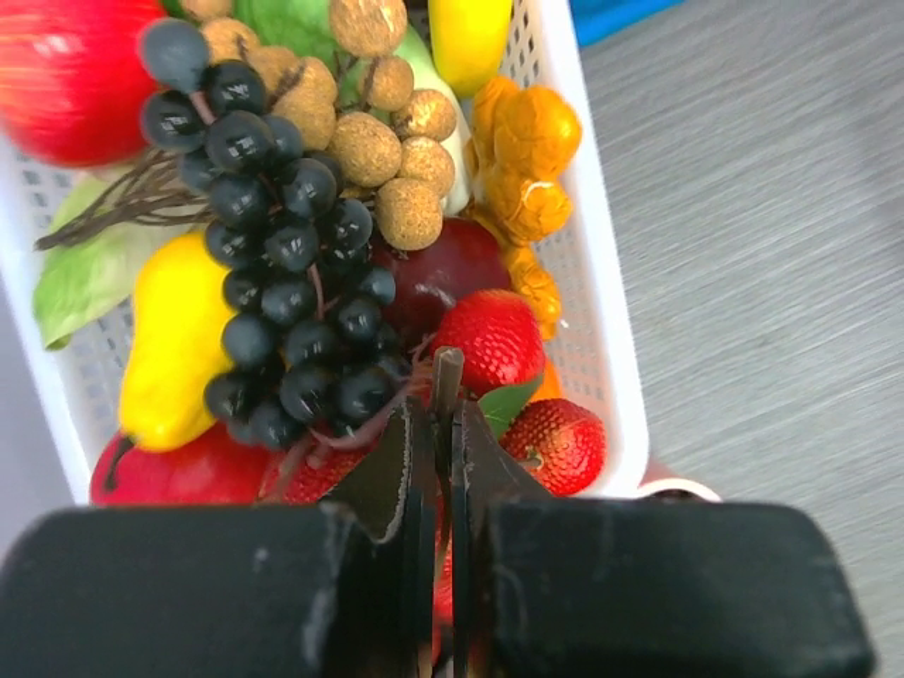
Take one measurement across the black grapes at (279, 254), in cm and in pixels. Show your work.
True span ≈ 11.2 cm
Edges: (235, 60), (319, 429)
Apparent span = √((319 - 235)² + (429 - 60)²) = 378 px
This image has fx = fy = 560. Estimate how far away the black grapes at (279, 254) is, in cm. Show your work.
Depth = focal length · true span / apparent span = 560 · 11.2 / 378 = 16.6 cm
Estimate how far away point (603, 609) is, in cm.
3.1
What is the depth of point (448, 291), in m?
0.22
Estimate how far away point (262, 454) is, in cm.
22.5
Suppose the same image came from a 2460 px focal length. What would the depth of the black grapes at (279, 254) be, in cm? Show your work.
Depth = focal length · true span / apparent span = 2460 · 11.2 / 378 = 72.9 cm
